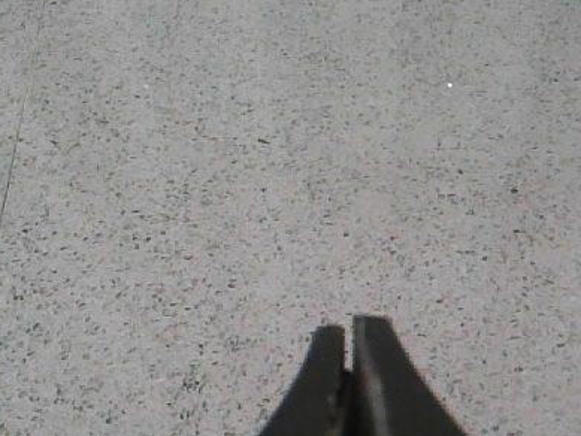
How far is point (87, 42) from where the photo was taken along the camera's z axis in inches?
17.31

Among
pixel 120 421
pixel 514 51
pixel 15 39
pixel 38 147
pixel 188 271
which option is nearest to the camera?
pixel 120 421

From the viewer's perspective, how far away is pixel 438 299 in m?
0.31

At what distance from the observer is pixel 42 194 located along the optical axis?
361 mm

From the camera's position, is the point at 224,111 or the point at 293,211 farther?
the point at 224,111

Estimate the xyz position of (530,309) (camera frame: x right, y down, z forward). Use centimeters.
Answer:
(9.9, 3.8, 30.1)

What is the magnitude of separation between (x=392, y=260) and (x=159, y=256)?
10.3 centimetres

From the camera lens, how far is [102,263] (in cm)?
33.2

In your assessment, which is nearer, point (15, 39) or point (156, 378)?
point (156, 378)

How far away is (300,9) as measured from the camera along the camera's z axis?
0.45 meters

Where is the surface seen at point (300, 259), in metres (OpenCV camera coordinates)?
(0.005, 0.018, 0.325)

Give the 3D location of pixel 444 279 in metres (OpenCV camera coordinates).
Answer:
(0.066, 0.027, 0.313)

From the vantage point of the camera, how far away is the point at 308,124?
0.38 metres

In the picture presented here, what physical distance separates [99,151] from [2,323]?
0.10 m

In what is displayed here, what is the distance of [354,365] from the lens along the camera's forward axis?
0.324 ft

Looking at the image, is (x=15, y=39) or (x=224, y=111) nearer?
(x=224, y=111)

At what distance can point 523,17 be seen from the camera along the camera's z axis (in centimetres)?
43.2

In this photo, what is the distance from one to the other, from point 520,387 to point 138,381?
0.480ft

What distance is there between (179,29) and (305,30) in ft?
0.25

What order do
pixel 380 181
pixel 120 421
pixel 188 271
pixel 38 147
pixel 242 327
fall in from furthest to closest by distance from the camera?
pixel 38 147 → pixel 380 181 → pixel 188 271 → pixel 242 327 → pixel 120 421

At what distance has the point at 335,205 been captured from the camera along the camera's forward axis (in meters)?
0.34

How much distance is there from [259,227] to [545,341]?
0.437ft

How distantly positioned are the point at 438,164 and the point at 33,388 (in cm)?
20.3
